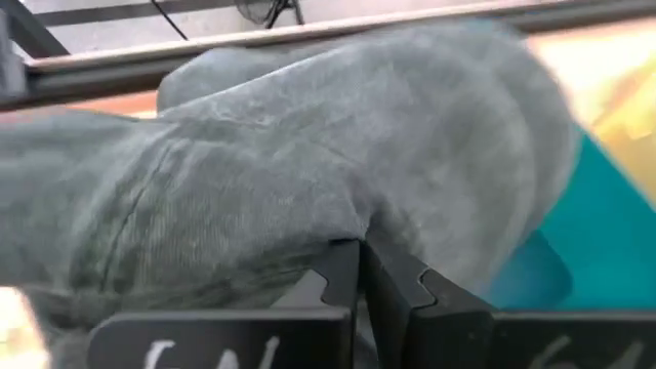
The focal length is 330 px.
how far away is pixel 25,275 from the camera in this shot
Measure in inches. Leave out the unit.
3.6
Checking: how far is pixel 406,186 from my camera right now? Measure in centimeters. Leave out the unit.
11.7
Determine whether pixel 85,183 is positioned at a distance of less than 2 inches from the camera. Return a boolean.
False
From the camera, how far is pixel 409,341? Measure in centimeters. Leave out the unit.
6.0
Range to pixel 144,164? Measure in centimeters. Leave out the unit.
9.6
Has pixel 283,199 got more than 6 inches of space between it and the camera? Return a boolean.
False
